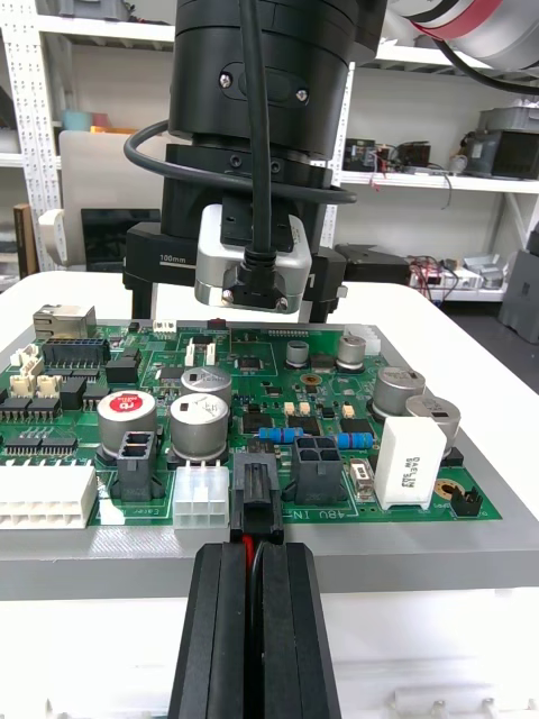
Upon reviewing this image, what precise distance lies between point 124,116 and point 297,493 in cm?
276.1

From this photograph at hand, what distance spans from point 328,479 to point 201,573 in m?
0.042

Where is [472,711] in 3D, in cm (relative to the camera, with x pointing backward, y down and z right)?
(-13.3, 10.8, 6.3)

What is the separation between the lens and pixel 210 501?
110 mm

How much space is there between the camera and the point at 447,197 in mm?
2627

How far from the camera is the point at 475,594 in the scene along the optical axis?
121mm

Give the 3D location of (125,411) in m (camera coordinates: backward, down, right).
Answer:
(-0.134, 0.016, -0.043)

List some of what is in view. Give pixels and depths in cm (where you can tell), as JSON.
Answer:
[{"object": "red wire", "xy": [248, 551]}, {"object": "harness", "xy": [255, 520], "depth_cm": 10.6}, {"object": "white header", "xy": [202, 494], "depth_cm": 11.1}, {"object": "black header", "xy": [318, 470], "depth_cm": 11.7}, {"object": "board", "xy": [280, 393], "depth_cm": 17.5}, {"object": "plug", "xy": [256, 485], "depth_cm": 11.2}]

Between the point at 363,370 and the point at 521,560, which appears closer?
the point at 521,560

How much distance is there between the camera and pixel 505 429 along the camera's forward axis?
1.409 feet

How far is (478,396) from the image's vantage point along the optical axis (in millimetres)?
486

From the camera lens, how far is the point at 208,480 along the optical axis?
0.381ft

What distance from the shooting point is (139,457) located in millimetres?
116

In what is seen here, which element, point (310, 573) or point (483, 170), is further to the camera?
point (483, 170)

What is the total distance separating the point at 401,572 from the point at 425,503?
0.020m

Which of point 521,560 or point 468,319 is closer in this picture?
point 521,560

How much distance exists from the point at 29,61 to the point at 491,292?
264.8cm

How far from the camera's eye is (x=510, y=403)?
474 millimetres
